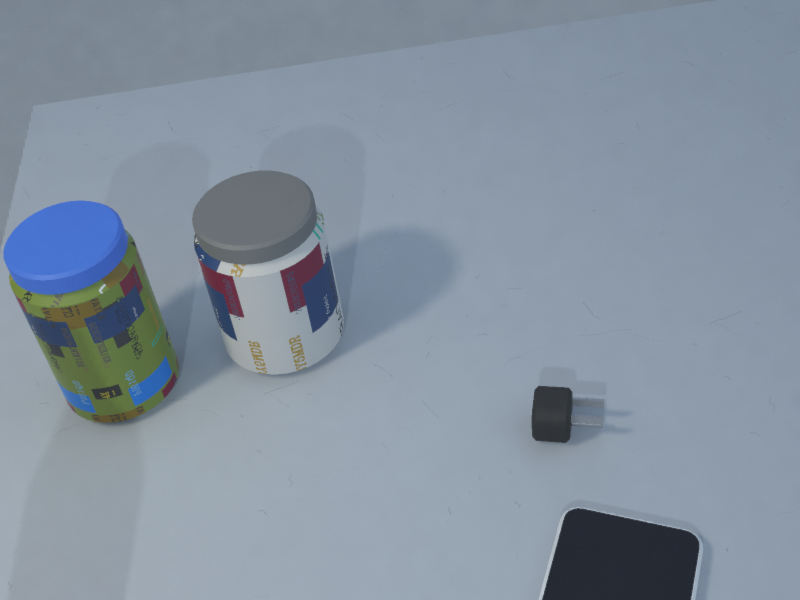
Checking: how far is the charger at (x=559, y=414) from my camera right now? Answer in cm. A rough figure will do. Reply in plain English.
Depth: 63 centimeters.
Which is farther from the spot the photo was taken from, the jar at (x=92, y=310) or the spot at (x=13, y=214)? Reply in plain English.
The spot at (x=13, y=214) is more distant.
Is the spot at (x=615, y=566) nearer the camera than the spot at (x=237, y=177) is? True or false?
true
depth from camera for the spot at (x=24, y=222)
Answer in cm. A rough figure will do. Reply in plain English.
Around 64 centimeters.
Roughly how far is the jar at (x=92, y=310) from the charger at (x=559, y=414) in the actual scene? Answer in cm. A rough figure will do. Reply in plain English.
About 27 centimeters, straight-line.
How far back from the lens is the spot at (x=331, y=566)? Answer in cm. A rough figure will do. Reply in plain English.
Roughly 60 centimeters.
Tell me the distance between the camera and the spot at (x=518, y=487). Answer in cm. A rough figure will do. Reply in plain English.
Maybe 62 centimeters.
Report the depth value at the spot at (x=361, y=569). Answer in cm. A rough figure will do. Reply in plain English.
Depth: 60 centimeters.
